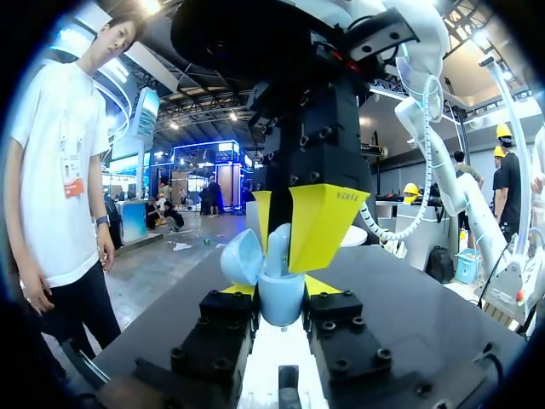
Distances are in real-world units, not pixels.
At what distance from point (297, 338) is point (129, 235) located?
125.84 inches

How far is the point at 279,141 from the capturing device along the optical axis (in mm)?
89

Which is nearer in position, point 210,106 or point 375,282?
point 375,282

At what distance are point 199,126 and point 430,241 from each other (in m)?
7.329

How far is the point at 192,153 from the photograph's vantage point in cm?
567.5

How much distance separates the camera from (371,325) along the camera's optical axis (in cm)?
22.3

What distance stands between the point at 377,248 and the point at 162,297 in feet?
2.434

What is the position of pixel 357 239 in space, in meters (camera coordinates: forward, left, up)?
(0.915, -0.420, -0.167)

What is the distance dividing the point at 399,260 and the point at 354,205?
605 mm

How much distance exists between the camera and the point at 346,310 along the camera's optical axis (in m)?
0.064

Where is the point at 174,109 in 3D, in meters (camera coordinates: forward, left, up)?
(4.779, 3.744, 3.482)

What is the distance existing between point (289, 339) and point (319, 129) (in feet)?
0.871

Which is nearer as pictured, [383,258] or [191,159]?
[383,258]

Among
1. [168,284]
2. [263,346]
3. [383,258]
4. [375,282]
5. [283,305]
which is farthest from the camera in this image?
[168,284]

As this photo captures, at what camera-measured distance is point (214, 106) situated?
16.494 feet

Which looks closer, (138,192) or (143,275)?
(143,275)

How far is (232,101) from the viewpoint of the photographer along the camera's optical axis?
5.019m

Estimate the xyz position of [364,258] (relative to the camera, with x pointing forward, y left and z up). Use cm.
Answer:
(54.8, -28.7, -17.0)

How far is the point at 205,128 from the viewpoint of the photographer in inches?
231.30

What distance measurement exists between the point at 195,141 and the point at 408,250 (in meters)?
7.035

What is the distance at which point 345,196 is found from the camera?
0.057 m

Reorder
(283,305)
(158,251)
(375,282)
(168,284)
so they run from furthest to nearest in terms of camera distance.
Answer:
1. (158,251)
2. (168,284)
3. (375,282)
4. (283,305)

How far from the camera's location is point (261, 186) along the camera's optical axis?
0.318 feet
